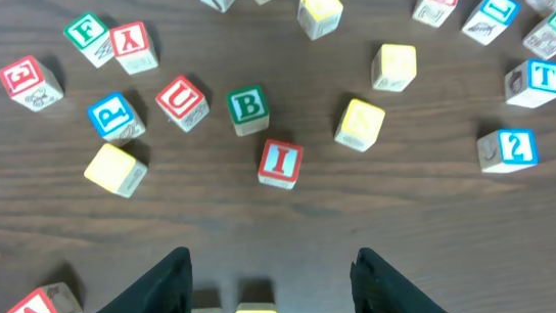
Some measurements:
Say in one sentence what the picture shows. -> Small toy blocks, many marked with letters or numbers, are scattered over a dark wood-look surface in front of a black two-fingered gripper.
Say how far point 28,234 is from point 153,243. Give it in mm. Reply in plain English. -> Somewhere around 104 millimetres.
What's the depth of the spare plain yellow cube at 360,123 in this frame? Give it in mm. Reply in plain English. -> 271 millimetres, roughly.
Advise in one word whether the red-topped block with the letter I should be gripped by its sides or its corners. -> Sides
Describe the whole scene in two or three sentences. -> The camera looks down on a dark brown, wood-grained surface with small cubes spread across it. Some cubes have red, green or blue faces with white letters or numbers, while others have plain pale yellow tops. Two black gripper fingers reach in from the bottom edge, with nothing held between their tips.
How far is point 27,40 from the spare plain yellow cube at 360,123? Give it in mm. Reply in plain English. -> Looks like 324 millimetres.
